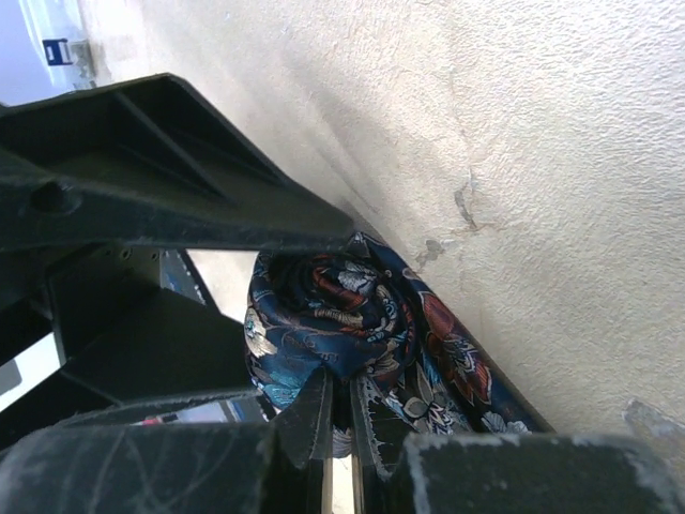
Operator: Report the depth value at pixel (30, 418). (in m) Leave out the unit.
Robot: 0.153
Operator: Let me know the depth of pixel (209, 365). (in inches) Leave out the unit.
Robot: 7.0
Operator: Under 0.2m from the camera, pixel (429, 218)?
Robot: yes
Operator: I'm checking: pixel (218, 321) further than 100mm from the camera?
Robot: yes
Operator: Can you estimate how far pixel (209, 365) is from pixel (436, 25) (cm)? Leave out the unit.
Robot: 13.8
